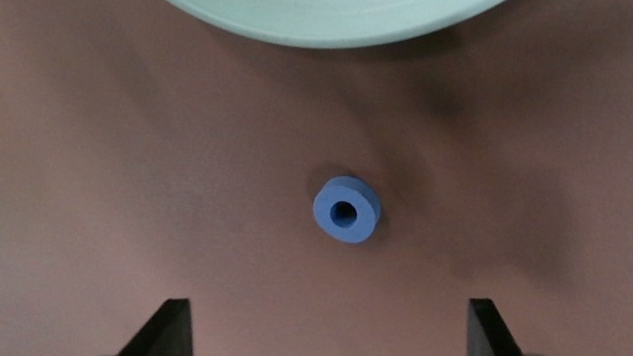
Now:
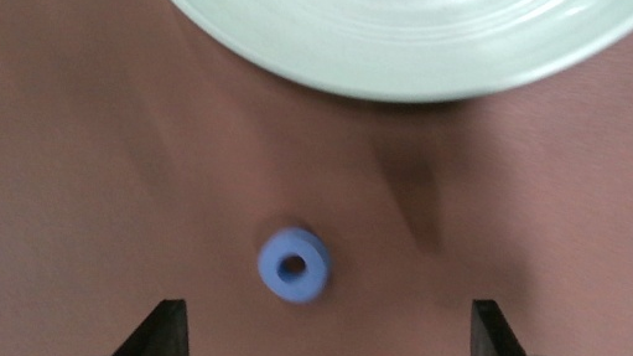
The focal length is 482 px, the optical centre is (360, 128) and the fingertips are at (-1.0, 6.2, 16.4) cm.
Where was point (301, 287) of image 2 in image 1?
[355, 229]
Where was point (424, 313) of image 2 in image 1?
[478, 238]
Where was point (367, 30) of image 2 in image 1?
out of view
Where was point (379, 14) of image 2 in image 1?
out of view
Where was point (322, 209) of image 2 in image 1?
[365, 153]
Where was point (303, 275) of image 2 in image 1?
[355, 219]
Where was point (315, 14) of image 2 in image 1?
out of view
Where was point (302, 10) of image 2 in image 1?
out of view
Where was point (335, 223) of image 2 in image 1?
[379, 164]
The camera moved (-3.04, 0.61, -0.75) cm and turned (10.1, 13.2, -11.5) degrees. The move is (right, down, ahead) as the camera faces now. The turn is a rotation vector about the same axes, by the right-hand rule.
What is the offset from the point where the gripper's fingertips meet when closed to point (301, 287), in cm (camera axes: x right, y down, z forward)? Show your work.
Same point in image 1: (355, 229)
Lens distortion: small
With the camera's turn undone = (355, 229) rotated by (-10.1, -13.2, 11.5) degrees = (207, 312)
Disparity in x = 207 − 301 = -94 px
Pixels from centre = 207 − 360 = -153 px
Depth = (focal length × move right − pixels from centre × move ahead) / disparity = (482 × (-3.04) − (-153) × (-0.75)) / (-94) = (-1465.28 − 114.75) / (-94) = -1580.03 / (-94) = 16.8 cm
Right of the camera = (x − centre x) × depth / focal length = (301 − 360) × 16.8 / 482 = -2.1 cm
Down from the camera = (y − centre y) × depth / focal length = (287 − 128) × 16.8 / 482 = 5.5 cm
From the fingertips = (right, down, depth) − fingertips = (-2.1, 5.5, 16.8) − (-1.0, 6.2, 16.4) = (-1.1, -0.7, 0.4) cm
Would closing now pinch that exact spot? yes
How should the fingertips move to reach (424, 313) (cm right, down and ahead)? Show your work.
Same point in image 1: (478, 238)
Lens distortion: small
With the camera's turn undone = (478, 238) rotated by (-10.1, -13.2, 11.5) degrees = (335, 339)
Disparity in x = 335 − 424 = -89 px
Pixels from centre = 335 − 360 = -25 px
Depth = (focal length × move right − pixels from centre × move ahead) / disparity = (482 × (-3.04) − (-25) × (-0.75)) / (-89) = (-1465.28 − 18.75) / (-89) = -1484.03 / (-89) = 16.7 cm
Right of the camera = (x − centre x) × depth / focal length = (424 − 360) × 16.7 / 482 = 2.2 cm
Down from the camera = (y − centre y) × depth / focal length = (313 − 128) × 16.7 / 482 = 6.4 cm
From the fingertips = (right, down, depth) − fingertips = (2.2, 6.4, 16.7) − (-1.0, 6.2, 16.4) = (3.2, 0.2, 0.3) cm
Would closing now pinch that exact spot? maybe
